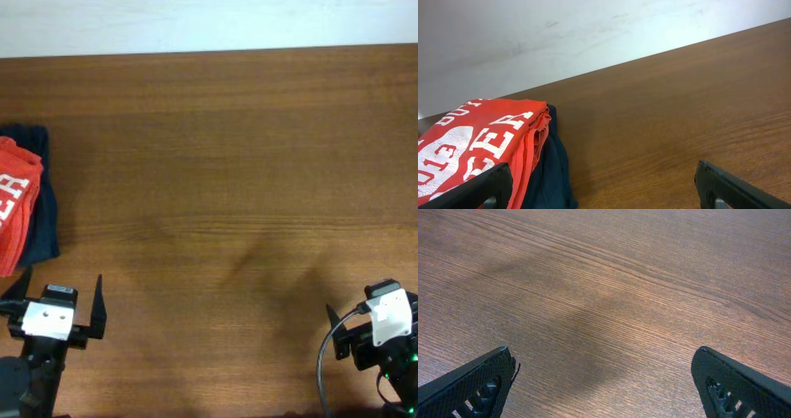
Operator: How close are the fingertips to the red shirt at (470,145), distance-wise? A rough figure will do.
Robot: 218 mm
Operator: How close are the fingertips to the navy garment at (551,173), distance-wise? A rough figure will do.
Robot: 181 mm
